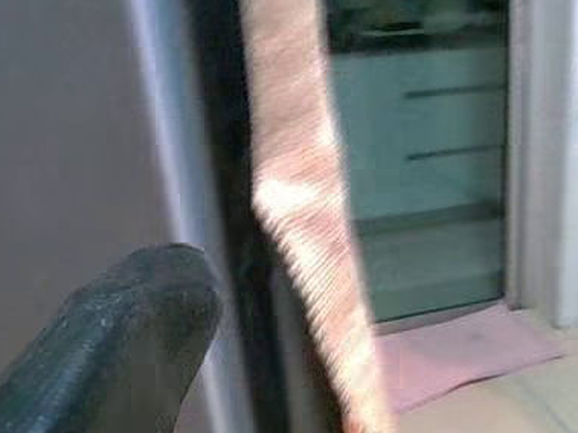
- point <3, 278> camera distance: 18.0 centimetres
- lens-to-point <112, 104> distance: 16.9 centimetres
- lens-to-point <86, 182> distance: 17.5 centimetres
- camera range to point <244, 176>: 18.3 centimetres
